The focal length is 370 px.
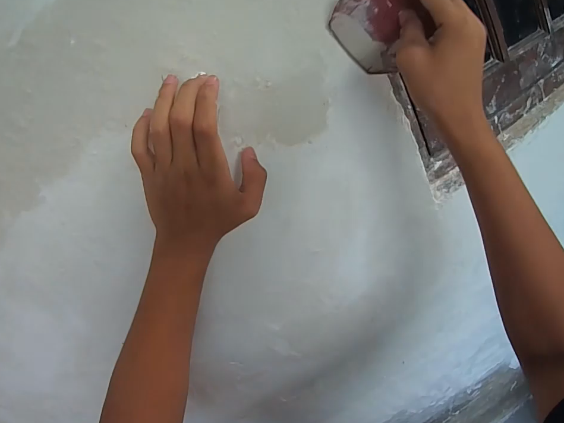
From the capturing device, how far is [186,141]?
10.47 inches

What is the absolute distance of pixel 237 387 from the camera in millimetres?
483

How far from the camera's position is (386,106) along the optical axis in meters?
0.35

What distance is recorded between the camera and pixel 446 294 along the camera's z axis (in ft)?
1.69

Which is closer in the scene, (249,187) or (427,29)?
(427,29)

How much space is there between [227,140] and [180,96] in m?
0.08

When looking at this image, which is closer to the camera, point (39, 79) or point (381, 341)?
point (39, 79)

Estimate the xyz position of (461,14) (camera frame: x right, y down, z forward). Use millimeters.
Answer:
(129, -138, 209)

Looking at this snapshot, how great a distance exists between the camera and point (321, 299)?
0.44 metres

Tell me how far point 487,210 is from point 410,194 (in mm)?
150

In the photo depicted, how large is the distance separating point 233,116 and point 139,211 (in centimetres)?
12.7

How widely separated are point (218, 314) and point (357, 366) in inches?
10.27

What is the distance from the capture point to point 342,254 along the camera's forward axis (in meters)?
0.41

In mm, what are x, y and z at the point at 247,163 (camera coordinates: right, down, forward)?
(-30, -41, 314)

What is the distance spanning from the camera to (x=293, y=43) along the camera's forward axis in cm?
30.4

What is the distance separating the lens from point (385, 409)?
2.135 feet

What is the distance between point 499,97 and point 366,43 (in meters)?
0.26

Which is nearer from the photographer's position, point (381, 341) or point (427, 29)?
point (427, 29)

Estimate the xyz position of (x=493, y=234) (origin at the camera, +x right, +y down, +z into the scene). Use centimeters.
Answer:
(17.4, 1.9, 26.4)

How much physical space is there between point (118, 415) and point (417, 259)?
15.29 inches

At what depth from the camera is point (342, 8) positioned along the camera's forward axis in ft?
0.91
